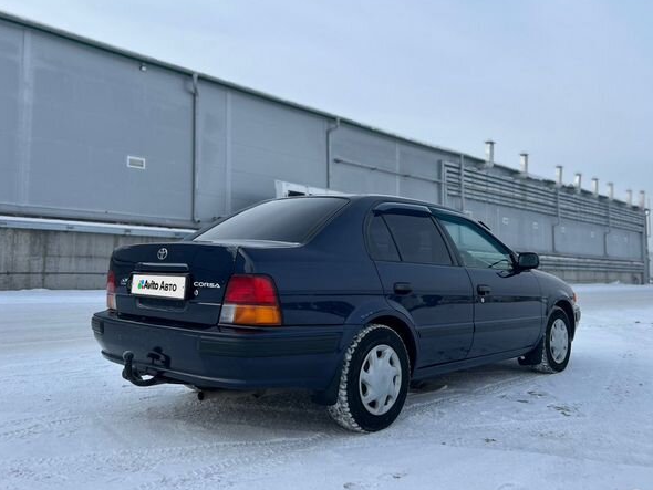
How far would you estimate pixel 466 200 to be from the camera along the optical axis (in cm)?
2555

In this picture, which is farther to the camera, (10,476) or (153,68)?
(153,68)

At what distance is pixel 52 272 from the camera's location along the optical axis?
13872 mm

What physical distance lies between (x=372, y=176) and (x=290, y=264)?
18384 mm

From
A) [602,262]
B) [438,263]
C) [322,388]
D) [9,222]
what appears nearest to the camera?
[322,388]

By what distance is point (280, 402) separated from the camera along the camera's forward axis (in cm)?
394

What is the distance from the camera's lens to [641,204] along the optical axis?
4118cm

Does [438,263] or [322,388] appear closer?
[322,388]

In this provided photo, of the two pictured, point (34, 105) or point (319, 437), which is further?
point (34, 105)

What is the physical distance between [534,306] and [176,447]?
3157 mm

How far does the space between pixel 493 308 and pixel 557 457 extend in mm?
1491

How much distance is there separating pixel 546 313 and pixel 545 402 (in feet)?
3.82

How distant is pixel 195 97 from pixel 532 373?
13.4 meters

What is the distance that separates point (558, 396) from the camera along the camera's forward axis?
14.0ft

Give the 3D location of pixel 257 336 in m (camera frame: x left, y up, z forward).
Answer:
(0.34, -0.45, 2.83)

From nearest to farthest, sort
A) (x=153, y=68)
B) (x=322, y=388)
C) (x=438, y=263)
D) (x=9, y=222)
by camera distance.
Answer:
(x=322, y=388) → (x=438, y=263) → (x=9, y=222) → (x=153, y=68)

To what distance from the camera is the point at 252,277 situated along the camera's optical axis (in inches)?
114

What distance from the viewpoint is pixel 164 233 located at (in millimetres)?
15463

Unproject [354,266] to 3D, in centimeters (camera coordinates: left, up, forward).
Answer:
(-16, -12, 329)

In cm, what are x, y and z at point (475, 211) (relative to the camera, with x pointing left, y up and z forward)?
(-668, 149, 2584)

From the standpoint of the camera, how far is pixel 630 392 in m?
4.45

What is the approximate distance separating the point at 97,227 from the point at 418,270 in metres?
12.4

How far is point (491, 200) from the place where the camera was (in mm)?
27108
